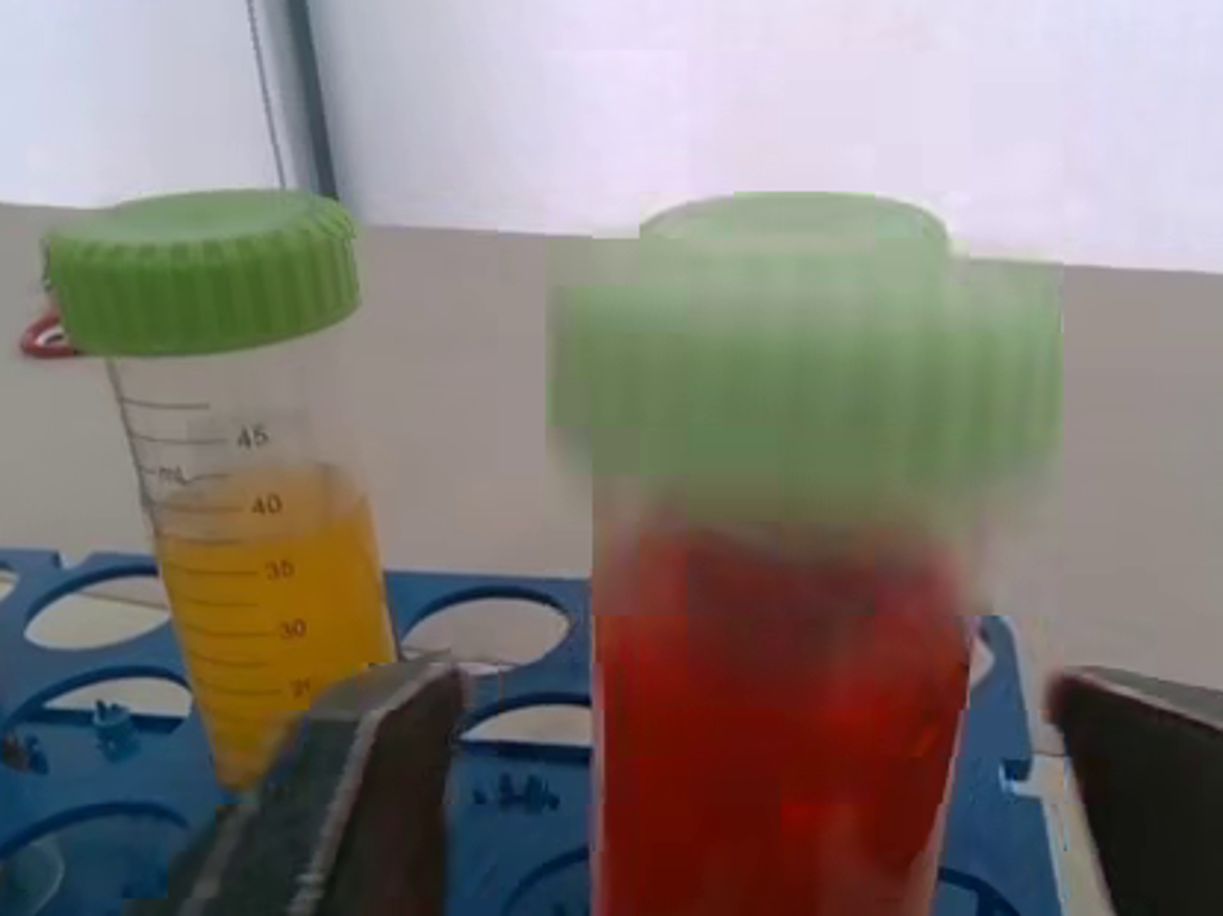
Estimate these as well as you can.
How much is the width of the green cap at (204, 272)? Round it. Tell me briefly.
Approximately 0.03 m.
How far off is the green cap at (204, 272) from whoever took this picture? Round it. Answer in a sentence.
It's 0.12 m away.
